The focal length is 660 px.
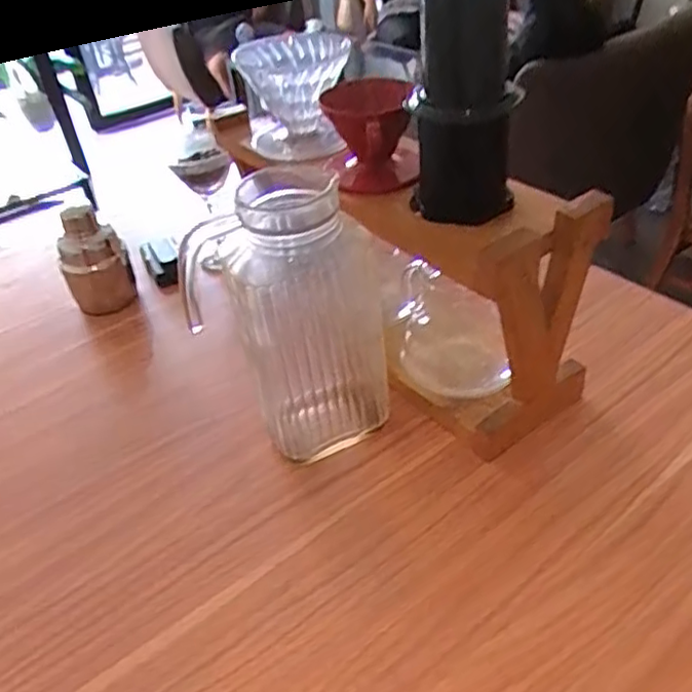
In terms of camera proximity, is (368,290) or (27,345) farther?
(27,345)

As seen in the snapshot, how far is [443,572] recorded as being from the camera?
1.683ft

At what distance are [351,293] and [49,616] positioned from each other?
34.3 centimetres

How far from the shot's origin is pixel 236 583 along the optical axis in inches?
20.57

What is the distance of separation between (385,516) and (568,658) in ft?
0.56

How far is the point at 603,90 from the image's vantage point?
159.6 centimetres

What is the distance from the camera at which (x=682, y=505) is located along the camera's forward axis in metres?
0.53

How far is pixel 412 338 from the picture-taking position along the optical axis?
64.7 cm

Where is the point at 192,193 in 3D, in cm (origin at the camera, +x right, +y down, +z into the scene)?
(-19.0, -18.8, 82.1)

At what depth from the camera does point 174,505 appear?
588 millimetres

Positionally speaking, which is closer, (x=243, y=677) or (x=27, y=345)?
(x=243, y=677)

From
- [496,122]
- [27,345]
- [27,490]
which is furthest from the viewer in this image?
[27,345]

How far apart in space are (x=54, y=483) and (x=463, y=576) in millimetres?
388

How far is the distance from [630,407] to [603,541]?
0.505ft

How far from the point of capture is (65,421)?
27.25 inches

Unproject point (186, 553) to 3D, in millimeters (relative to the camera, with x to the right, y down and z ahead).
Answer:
(-132, 172, 549)

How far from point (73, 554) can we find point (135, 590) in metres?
0.07

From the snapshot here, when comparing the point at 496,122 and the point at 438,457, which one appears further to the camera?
the point at 438,457

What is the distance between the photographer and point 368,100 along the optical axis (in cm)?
60.2

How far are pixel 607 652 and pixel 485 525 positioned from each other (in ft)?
0.41

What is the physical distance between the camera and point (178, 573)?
0.53 meters

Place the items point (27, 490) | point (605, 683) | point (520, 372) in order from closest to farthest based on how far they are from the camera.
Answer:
1. point (605, 683)
2. point (520, 372)
3. point (27, 490)

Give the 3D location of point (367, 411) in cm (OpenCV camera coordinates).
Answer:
(1.9, 5.9, 59.7)
